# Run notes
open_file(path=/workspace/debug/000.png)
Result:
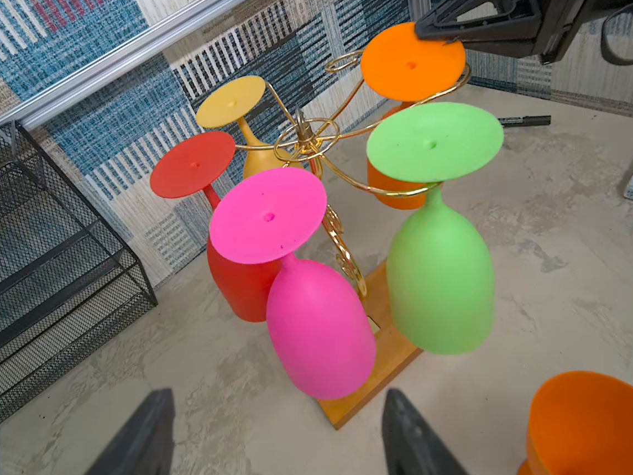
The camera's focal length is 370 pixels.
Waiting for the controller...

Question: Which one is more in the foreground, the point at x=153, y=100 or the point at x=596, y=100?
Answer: the point at x=153, y=100

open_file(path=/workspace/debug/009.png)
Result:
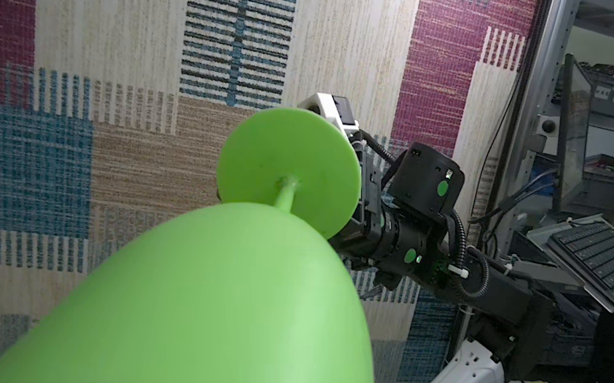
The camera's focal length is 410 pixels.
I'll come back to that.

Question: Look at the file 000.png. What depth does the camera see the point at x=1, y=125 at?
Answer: 425 mm

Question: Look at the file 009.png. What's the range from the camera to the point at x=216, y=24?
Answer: 677 mm

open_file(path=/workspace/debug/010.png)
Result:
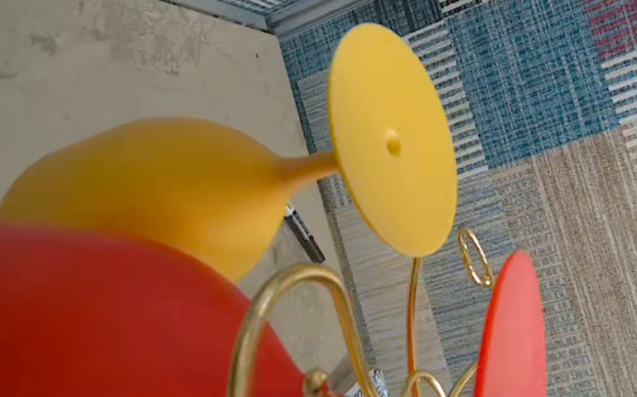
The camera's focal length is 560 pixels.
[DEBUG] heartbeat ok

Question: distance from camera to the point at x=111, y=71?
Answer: 581 mm

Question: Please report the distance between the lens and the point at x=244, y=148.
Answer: 234 mm

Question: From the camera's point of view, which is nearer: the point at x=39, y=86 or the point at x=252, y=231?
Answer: the point at x=252, y=231

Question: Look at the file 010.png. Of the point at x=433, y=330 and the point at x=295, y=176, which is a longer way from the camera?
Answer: the point at x=433, y=330

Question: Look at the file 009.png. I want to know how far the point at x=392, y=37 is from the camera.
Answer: 696 mm

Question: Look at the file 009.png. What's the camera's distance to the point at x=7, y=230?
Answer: 755 mm

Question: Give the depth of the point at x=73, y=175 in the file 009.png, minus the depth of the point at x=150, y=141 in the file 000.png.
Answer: 116 mm

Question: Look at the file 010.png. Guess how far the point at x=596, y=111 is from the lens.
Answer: 675 mm

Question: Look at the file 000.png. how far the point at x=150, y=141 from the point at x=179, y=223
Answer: 167 mm

